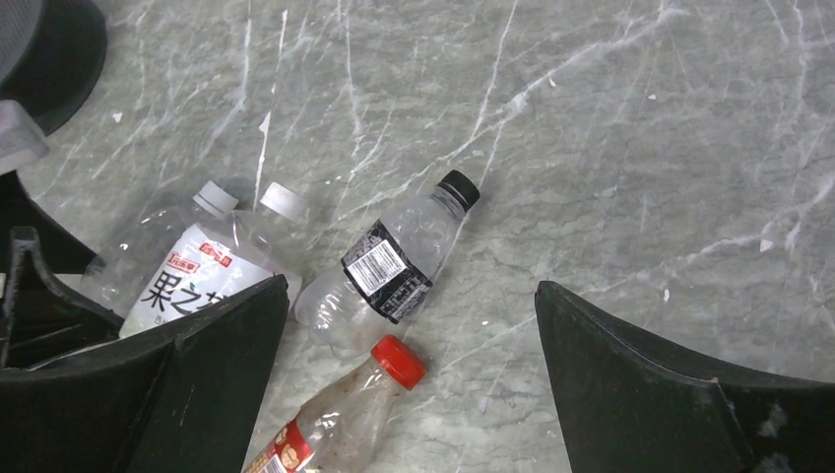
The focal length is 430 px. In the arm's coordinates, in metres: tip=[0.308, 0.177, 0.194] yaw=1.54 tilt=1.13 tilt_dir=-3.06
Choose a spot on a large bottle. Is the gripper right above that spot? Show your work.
Large bottle: at (235, 248)
Going straight down, the gripper lands at: (477, 316)
Error right in the picture ~ -0.160 m
Error up in the picture ~ 0.045 m
Picture right, in the arm's axes = (cos(yaw), sin(yaw)) = (cos(1.54), sin(1.54)) = (0.031, 1.000)
Picture up, in the arm's axes = (-sin(yaw), cos(yaw)) = (-1.000, 0.031)
Move = error right * picture right + error up * picture up = -0.160 * (0.031, 1.000) + 0.045 * (-1.000, 0.031) = (-0.050, -0.159) m
New position = tip + move = (0.308, 0.177) + (-0.050, -0.159) = (0.258, 0.018) m
Length of the move = sqrt((-0.050)**2 + (-0.159)**2) = 0.167 m
Lined up (within 0.02 m)? 0.167 >= 0.02, so no
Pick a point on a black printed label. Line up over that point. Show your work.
Black printed label: at (392, 285)
Going straight down, the gripper lands at: (477, 316)
Error right in the picture ~ -0.051 m
Error up in the picture ~ 0.018 m
Picture right, in the arm's axes = (cos(yaw), sin(yaw)) = (cos(1.54), sin(1.54)) = (0.031, 1.000)
Picture up, in the arm's axes = (-sin(yaw), cos(yaw)) = (-1.000, 0.031)
Move = error right * picture right + error up * picture up = -0.051 * (0.031, 1.000) + 0.018 * (-1.000, 0.031) = (-0.020, -0.050) m
New position = tip + move = (0.308, 0.177) + (-0.020, -0.050) = (0.288, 0.127) m
Length of the move = sqrt((-0.020)**2 + (-0.050)**2) = 0.054 m
Lined up already (within 0.02 m)? 0.054 >= 0.02, so no
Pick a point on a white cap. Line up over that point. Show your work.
White cap: at (280, 199)
Going straight down, the gripper lands at: (477, 316)
Error right in the picture ~ -0.138 m
Error up in the picture ~ 0.085 m
Picture right, in the arm's axes = (cos(yaw), sin(yaw)) = (cos(1.54), sin(1.54)) = (0.031, 1.000)
Picture up, in the arm's axes = (-sin(yaw), cos(yaw)) = (-1.000, 0.031)
Move = error right * picture right + error up * picture up = -0.138 * (0.031, 1.000) + 0.085 * (-1.000, 0.031) = (-0.089, -0.135) m
New position = tip + move = (0.308, 0.177) + (-0.089, -0.135) = (0.219, 0.042) m
Length of the move = sqrt((-0.089)**2 + (-0.135)**2) = 0.162 m
Lined up already (within 0.02 m)? 0.162 >= 0.02, so no
